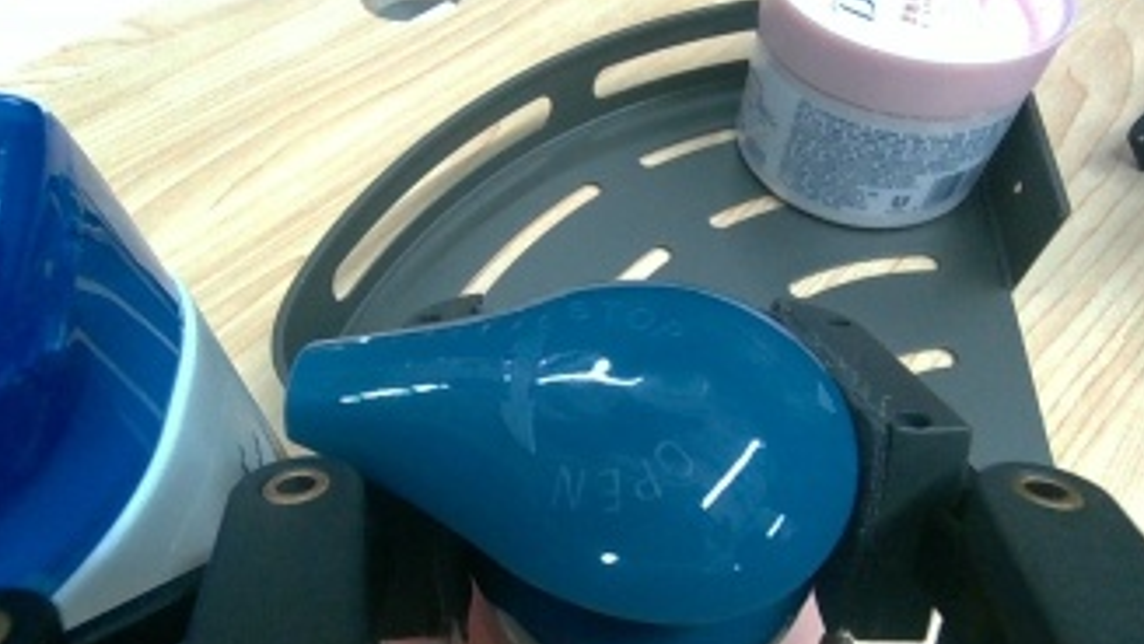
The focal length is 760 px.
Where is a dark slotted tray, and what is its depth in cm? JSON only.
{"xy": [533, 173], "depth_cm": 29.1}
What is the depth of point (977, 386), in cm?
23.7
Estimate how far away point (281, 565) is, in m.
0.06
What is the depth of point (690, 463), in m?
0.07
